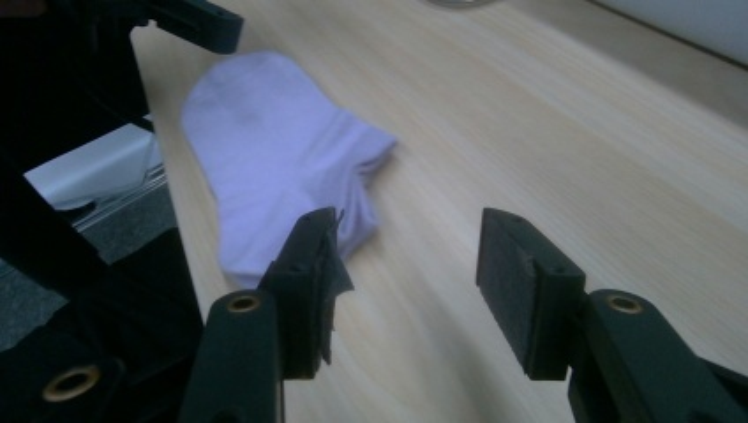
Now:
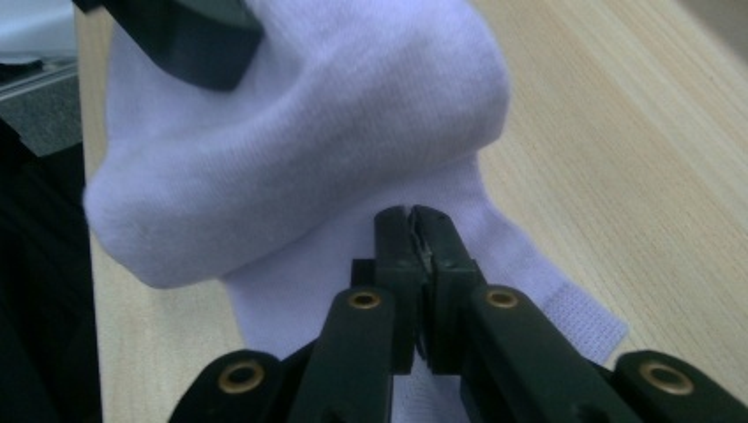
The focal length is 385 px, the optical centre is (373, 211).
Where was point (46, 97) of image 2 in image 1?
[99, 230]
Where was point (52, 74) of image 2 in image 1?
[103, 210]
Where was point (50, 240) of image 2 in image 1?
[137, 316]
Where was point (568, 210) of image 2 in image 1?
[518, 182]
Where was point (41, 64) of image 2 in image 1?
[94, 204]
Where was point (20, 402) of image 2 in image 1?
out of view
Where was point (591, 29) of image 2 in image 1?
[513, 66]
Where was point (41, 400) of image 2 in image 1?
out of view
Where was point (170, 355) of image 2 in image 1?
hidden
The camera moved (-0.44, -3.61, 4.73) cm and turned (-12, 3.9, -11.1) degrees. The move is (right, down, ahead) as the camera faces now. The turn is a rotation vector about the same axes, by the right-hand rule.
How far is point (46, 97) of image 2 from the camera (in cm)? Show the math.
Match in image 1: (99, 230)
Lens distortion: small
Without the rotation = (99, 230) rotated by (12, -3.9, 11.1) degrees = (59, 87)
Parallax in x = 59 - 46 = 13 px
Pixels from centre = 59 - 373 = -314 px
Depth = (focal length · move right - pixels from centre · move ahead) / parallax = (385 · (-0.44) - (-314) · 4.73) / 13 = (-169.4 - (-1485.22)) / 13 = 1315.82 / 13 = 101.2 cm
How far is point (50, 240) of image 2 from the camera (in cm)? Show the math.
Match in image 1: (137, 316)
Lens distortion: small
Without the rotation = (137, 316) rotated by (12, -3.9, 11.1) degrees = (97, 186)
Parallax in y = 186 - 240 = -54 px
Pixels from centre = 186 - 211 = -25 px
Depth = (focal length · move down - pixels from centre · move ahead) / parallax = (385 · (-3.61) - (-25) · 4.73) / (-54) = (-1389.85 - (-118.25)) / (-54) = -1271.6 / (-54) = 23.5 cm
